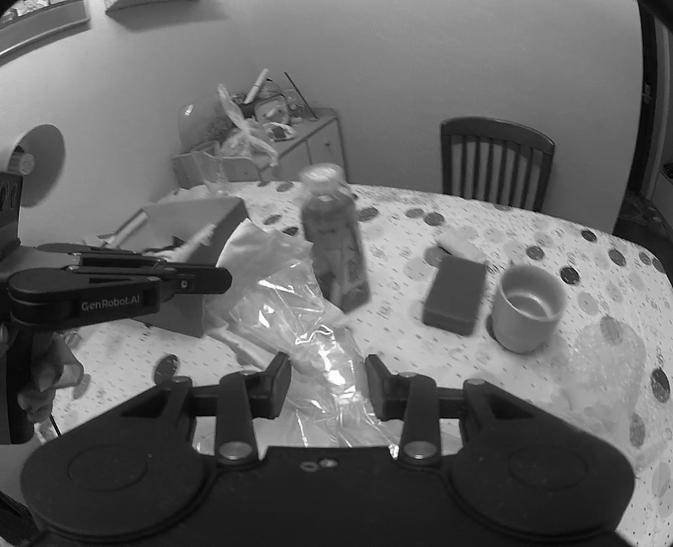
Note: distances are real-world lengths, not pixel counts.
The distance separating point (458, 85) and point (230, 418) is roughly 126.3 centimeters.
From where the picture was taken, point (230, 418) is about 6.8 centimeters away.
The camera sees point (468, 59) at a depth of 83.3 centimeters.
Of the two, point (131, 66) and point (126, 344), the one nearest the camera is point (126, 344).
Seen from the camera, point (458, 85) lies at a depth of 92.1 centimeters.
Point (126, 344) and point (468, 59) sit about 130.8 centimeters from each other.
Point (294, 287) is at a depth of 17.3 centimeters.
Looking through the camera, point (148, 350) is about 41.9 centimeters away.
